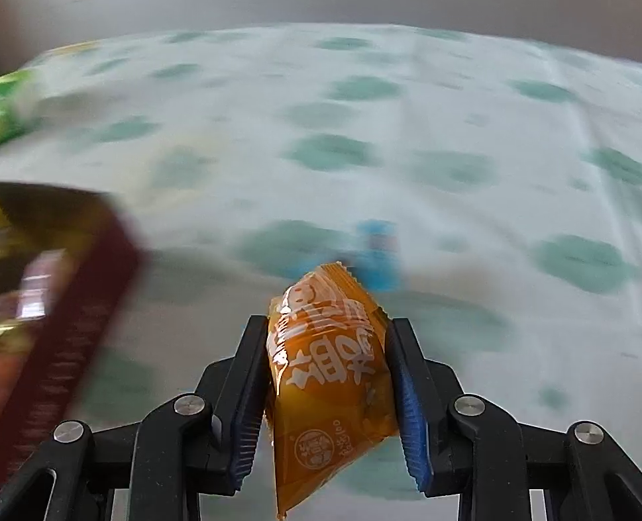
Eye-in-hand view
closer to camera (the spot at pixel column 145, row 281 vs the spot at pixel column 391, row 41) ... The spot at pixel column 145, row 281.
the spot at pixel column 263, row 356 depth from viewpoint ... 10.3 cm.
measured distance the spot at pixel column 145, row 281 to the spot at pixel column 328, row 102 ... 21.6 cm.
the spot at pixel column 69, row 21 camera distance ... 125.2 cm.
the spot at pixel column 527, row 36 depth from viewpoint ... 89.8 cm.
range the spot at pixel column 527, row 36 to the spot at pixel column 391, row 41 ... 77.8 cm.
